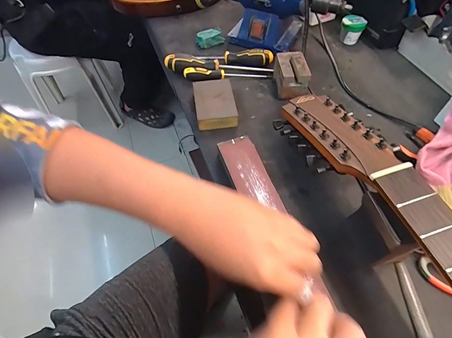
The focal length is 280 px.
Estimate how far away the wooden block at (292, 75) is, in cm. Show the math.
Edge pixels: (291, 51), (291, 98)
True span ≈ 8.8 cm
Apparent span = 98 − 51 = 47 px
Depth = focal length × true span ÷ apparent span = 280 × 8.8 ÷ 47 = 52.4 cm
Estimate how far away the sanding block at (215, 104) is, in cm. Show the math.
Edge pixels: (212, 80), (218, 129)
True span ≈ 8.9 cm
Apparent span = √((218 − 212)² + (129 − 80)²) = 49 px
Depth = focal length × true span ÷ apparent span = 280 × 8.9 ÷ 49 = 50.9 cm
